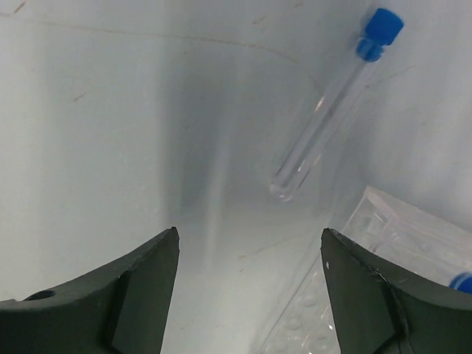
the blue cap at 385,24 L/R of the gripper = right
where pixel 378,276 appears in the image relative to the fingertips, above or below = below
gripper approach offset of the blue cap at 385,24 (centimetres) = 5.1
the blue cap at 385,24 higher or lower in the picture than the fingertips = higher
